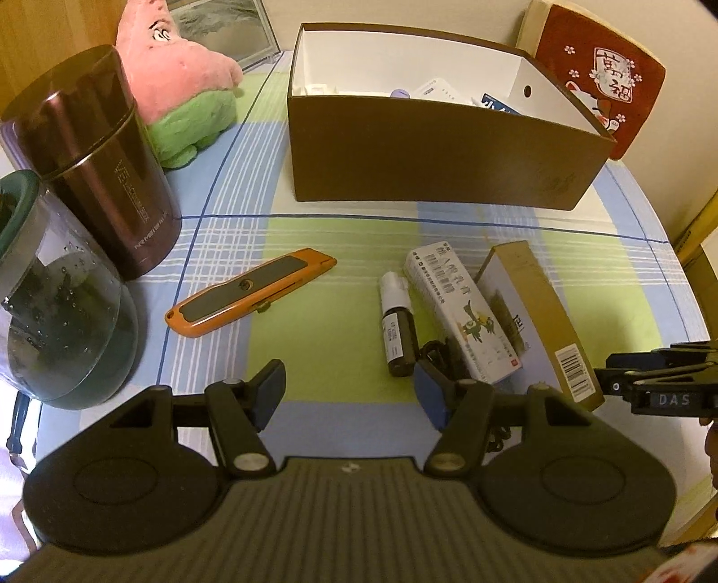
> Is the point at (484, 298) farther from the camera than the point at (411, 197), or is it the other way around?
The point at (411, 197).
> What distance is the point at (295, 142) from the camera at? [inches]
10.3 inches.
> Is the point at (477, 13) located more distant from the camera compared to the point at (511, 307)? Reply YES or NO.
YES.
> Range to the point at (229, 35)? [inches]
16.5 inches.
